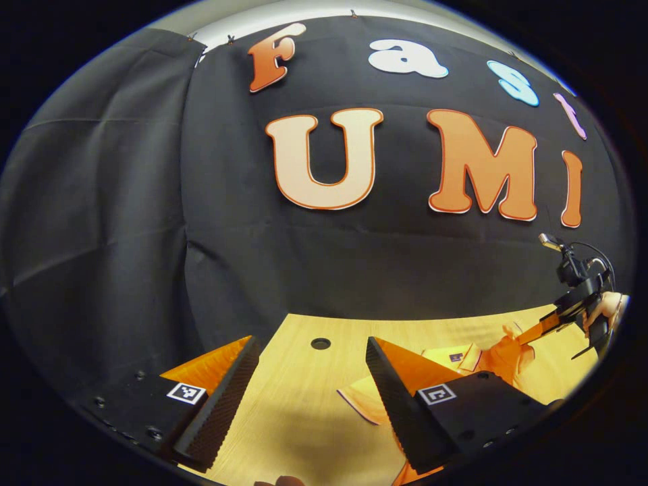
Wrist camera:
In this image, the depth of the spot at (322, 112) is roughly 0.55m.
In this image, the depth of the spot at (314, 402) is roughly 0.33m.
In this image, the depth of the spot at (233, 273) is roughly 0.68m.
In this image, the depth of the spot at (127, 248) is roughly 0.40m.
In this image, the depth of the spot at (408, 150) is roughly 0.51m.
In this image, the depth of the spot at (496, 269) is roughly 0.50m.
